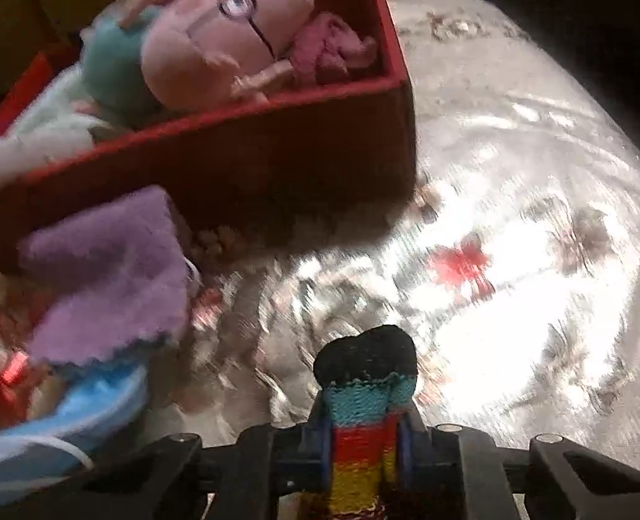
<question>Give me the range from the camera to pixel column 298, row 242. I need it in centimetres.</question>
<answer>23.2 cm.</answer>
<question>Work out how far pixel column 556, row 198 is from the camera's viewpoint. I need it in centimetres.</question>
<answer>21.2 cm.</answer>
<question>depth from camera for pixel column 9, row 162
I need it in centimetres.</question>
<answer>19.2 cm.</answer>
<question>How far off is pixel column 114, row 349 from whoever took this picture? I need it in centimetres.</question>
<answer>19.2 cm.</answer>
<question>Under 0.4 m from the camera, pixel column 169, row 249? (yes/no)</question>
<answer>Yes.</answer>
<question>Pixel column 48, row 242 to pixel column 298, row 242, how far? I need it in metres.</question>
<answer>0.138 m.</answer>
